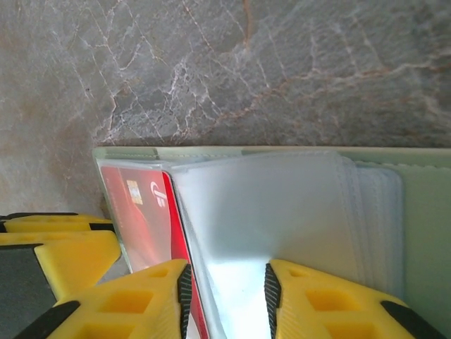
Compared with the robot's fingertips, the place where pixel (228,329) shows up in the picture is lower.
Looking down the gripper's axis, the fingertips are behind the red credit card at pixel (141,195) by 40 millimeters.
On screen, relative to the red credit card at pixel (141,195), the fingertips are lower.
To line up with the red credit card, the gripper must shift left.
